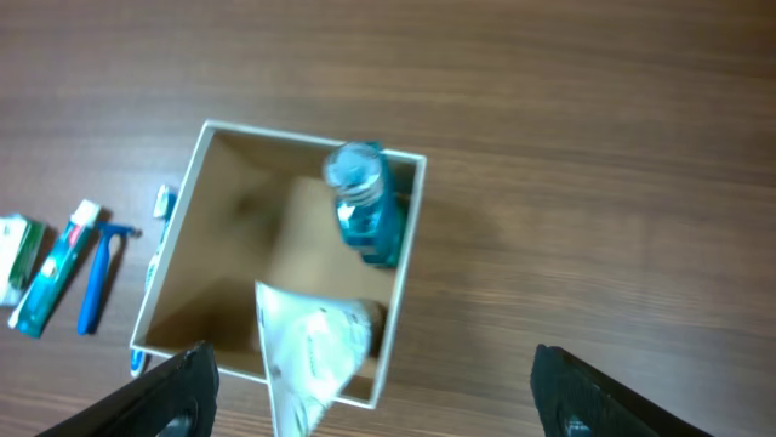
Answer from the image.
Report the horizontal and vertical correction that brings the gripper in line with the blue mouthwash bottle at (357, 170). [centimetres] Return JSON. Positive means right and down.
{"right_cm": -1.7, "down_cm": -0.2}
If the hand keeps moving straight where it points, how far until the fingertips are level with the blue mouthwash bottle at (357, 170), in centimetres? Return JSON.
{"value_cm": 14.5}
